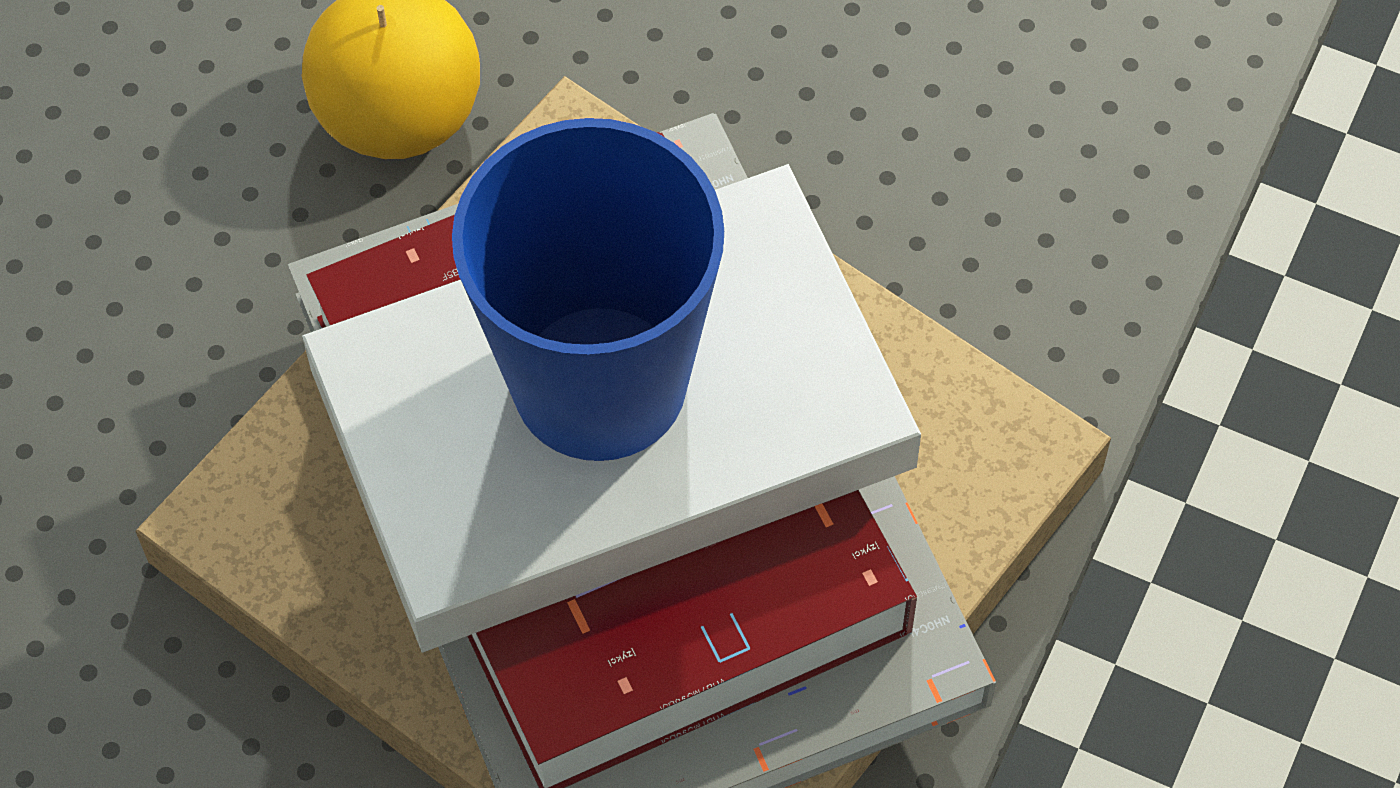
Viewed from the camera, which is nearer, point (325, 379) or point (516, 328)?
point (516, 328)

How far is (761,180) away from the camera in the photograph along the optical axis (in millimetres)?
965

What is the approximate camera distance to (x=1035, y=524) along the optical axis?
3.259ft

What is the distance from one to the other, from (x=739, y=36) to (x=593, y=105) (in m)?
0.075

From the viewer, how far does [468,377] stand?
0.933 metres

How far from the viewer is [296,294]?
1.033 meters

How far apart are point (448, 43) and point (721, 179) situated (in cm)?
11.0

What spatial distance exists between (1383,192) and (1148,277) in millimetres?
884

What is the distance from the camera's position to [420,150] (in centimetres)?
106.8

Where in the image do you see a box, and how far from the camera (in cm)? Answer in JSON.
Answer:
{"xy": [587, 525], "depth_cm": 91.0}

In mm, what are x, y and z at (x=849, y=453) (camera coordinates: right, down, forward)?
(46, 18, 921)

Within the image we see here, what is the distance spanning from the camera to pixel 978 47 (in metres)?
1.111

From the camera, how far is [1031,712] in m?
1.745

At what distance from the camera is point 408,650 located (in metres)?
0.974

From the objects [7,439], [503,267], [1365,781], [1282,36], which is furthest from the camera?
[1365,781]

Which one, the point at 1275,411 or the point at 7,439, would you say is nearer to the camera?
the point at 7,439

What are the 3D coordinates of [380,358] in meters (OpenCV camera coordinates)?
(-0.099, -0.011, 0.937)

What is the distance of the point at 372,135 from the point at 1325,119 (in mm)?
1017
